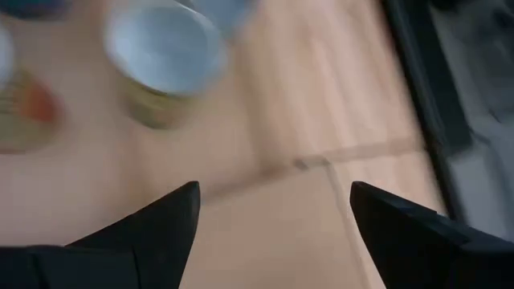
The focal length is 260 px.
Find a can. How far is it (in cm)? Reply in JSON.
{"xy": [163, 39], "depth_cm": 16.2}
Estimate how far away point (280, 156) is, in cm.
29.2
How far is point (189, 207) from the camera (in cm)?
9.0
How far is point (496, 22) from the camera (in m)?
2.341
